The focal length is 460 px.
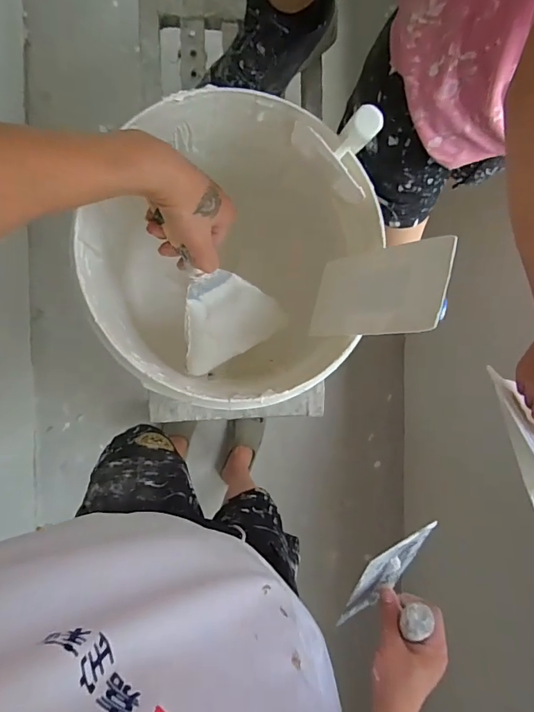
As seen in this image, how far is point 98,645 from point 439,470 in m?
1.221

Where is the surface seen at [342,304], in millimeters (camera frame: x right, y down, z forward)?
(76, -52, 466)

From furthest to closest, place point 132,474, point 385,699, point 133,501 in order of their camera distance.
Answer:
point 132,474
point 133,501
point 385,699

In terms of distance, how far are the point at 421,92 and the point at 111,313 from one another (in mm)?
429

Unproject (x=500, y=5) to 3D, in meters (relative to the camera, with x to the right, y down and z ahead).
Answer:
(0.223, -0.335, 0.439)

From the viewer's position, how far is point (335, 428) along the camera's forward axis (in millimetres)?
1492

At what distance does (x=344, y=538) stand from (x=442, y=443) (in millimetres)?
462

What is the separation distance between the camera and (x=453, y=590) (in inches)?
48.61

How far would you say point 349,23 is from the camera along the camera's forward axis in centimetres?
146.8

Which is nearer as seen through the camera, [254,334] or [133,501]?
[254,334]

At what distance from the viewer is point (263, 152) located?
1.895 feet

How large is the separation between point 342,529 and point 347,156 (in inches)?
50.84

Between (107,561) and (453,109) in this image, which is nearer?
(107,561)

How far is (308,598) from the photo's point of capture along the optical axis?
1422 mm

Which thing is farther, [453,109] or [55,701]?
[453,109]

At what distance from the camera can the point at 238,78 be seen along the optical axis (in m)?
0.675

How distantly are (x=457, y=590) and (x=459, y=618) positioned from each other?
0.073 metres

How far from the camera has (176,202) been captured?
394 mm

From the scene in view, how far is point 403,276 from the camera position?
0.373m

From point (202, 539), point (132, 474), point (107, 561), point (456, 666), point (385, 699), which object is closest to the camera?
point (107, 561)

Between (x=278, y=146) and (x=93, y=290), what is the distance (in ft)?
0.965

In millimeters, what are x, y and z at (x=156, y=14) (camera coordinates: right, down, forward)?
(-173, -534, 716)

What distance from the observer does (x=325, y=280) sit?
51.7 cm
